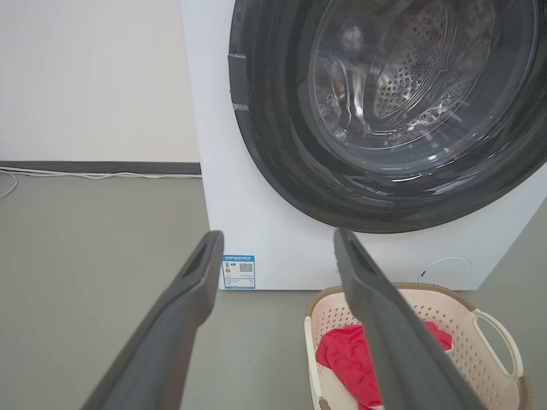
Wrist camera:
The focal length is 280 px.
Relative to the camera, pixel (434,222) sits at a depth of 48 cm.
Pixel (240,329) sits 61 cm from the camera.
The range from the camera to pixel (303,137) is 43 cm.
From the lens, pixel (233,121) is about 43 cm away.
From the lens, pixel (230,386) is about 51 cm away.
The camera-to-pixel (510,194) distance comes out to 47 cm.
